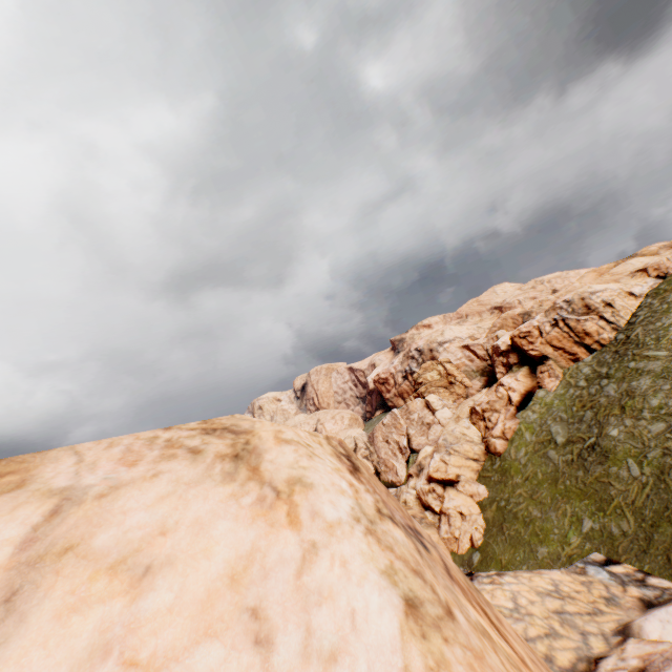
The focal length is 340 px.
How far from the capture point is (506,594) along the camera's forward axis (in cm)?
609

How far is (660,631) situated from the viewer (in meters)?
4.71

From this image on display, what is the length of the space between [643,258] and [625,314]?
33.1 feet

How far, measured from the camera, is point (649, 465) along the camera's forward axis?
20.6 meters

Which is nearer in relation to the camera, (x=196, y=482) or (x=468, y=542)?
(x=196, y=482)

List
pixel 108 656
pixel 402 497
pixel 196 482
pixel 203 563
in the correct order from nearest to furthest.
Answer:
pixel 108 656, pixel 203 563, pixel 196 482, pixel 402 497

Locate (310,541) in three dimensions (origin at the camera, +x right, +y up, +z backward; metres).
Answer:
(-0.22, -1.73, -2.83)

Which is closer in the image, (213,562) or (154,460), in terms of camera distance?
(213,562)

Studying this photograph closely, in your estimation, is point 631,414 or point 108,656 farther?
point 631,414

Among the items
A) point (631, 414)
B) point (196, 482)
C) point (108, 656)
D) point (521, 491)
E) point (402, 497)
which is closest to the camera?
point (108, 656)

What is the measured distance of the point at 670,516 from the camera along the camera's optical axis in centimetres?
1755

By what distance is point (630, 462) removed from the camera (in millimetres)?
21734

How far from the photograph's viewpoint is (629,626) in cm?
495

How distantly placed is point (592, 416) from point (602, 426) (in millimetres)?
1554

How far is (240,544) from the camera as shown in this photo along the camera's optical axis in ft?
8.77

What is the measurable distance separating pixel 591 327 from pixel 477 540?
73.1 ft

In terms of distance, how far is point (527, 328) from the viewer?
36.4 meters

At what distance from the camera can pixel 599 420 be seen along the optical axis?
1018 inches

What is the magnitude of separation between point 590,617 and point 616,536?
19.8 meters

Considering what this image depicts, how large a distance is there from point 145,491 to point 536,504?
3001cm

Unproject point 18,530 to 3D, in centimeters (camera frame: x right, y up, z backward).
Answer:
(-228, -140, -241)

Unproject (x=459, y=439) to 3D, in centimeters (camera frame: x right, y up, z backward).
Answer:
(1285, -1077, -3500)

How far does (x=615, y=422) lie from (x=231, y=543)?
30771mm
